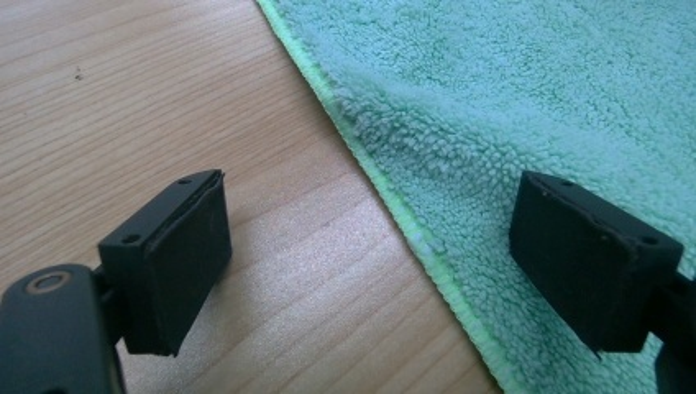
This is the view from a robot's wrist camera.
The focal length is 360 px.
Q1. For this image, is the cloth at column 526, row 99 less than 30 cm away from the camera? Reply YES or NO.
A1. YES.

Q2. Give me the direct distance from the spot at column 104, row 184 to the cloth at column 526, row 99.
A2. Approx. 13.6 cm.

Q3. distance camera the hem at column 396, row 207
A3. Approx. 10.0 cm.

Q4. depth from camera for the spot at column 462, row 334
A4. Approx. 9.1 cm.

